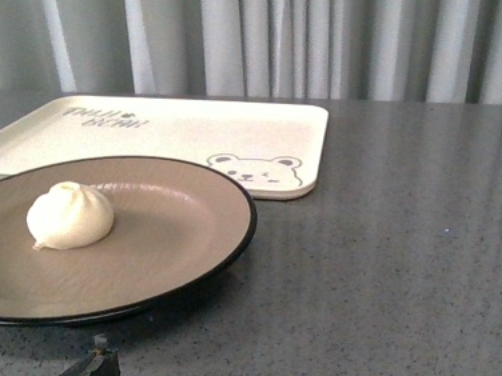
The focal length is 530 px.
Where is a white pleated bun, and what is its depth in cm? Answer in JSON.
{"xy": [70, 214], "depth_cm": 36.4}
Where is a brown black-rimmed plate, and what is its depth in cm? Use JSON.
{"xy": [160, 252], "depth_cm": 37.4}
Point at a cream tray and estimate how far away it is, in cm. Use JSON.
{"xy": [160, 132], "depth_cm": 65.2}
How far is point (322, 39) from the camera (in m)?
0.740
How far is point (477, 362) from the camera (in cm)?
30.9
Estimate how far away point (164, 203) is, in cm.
42.6
